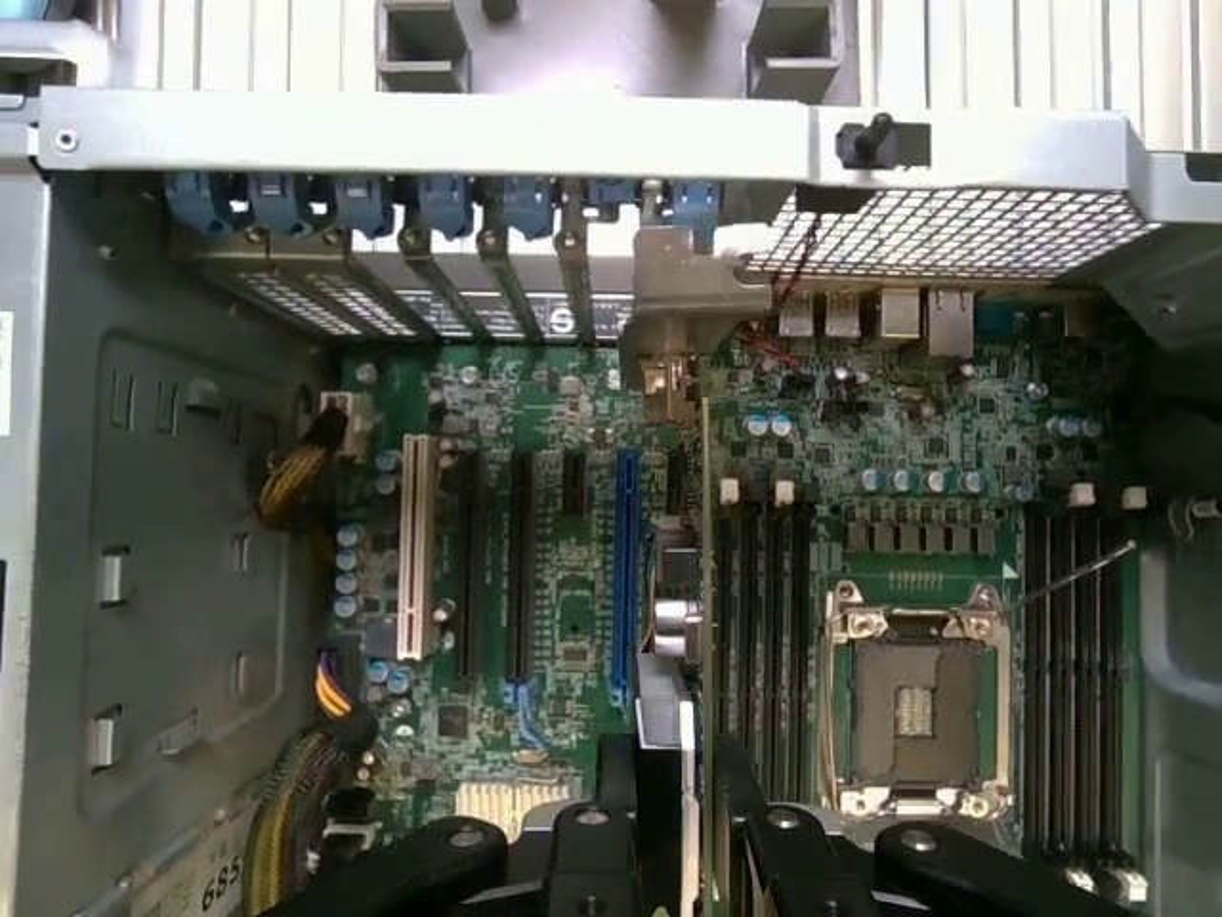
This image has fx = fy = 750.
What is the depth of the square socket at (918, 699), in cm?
30.3
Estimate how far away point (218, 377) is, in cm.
22.4
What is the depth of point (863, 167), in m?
0.153
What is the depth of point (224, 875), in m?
0.235
